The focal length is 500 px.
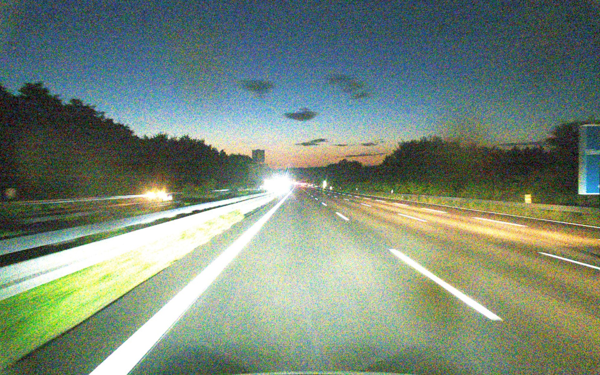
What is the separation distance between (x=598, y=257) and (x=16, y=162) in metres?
52.1

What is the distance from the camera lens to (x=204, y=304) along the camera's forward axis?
21.7 ft

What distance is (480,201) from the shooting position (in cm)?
4171

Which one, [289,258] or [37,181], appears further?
[37,181]

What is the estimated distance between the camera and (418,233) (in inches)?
671

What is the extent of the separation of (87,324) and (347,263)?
5.79m

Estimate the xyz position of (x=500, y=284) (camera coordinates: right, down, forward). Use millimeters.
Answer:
(3188, 1562, 8235)

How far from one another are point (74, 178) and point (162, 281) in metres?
53.6

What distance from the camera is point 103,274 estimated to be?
752 cm

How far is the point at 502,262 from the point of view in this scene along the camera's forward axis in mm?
10765

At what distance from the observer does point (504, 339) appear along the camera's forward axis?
5.22 metres

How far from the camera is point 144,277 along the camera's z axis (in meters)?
8.14

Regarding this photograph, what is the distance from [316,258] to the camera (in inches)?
428

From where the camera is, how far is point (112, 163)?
76178 mm

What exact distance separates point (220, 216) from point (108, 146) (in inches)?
2574

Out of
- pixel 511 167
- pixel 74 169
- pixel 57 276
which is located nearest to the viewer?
pixel 57 276

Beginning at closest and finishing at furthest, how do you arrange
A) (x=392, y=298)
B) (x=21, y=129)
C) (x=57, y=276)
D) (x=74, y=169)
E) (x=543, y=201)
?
(x=57, y=276), (x=392, y=298), (x=543, y=201), (x=21, y=129), (x=74, y=169)

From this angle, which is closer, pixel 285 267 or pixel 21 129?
pixel 285 267

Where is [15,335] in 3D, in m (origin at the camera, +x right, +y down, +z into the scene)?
(-2.81, 1.40, 4.89)

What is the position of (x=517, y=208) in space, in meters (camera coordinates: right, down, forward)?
(14.58, 1.59, 34.57)

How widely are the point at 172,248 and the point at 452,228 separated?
40.0ft

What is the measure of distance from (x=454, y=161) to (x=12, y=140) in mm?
49741

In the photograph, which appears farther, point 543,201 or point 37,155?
point 37,155
